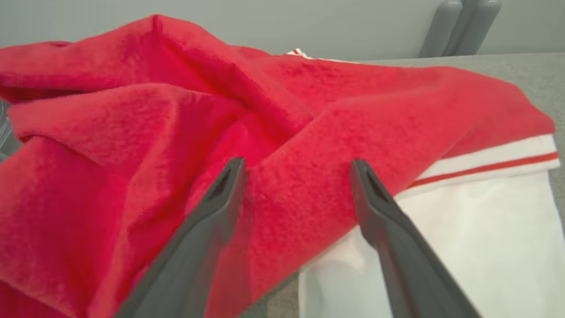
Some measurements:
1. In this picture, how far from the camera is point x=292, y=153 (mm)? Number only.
108
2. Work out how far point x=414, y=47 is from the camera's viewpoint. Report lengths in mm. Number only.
470
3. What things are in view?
Red cloth, white cloth with a red stripe, gripper fingers, grey surface
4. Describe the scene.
A rumpled piece of fabric lies across a grey surface, partly covering a flatter cloth at the lower right. Two dark gripper fingers reach in from the bottom of the view. Another pair of grey finger-like parts shows at the top right.
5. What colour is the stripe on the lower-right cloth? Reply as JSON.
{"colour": "red"}
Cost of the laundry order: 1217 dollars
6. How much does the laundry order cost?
The laundry order costs 1217 dollars.
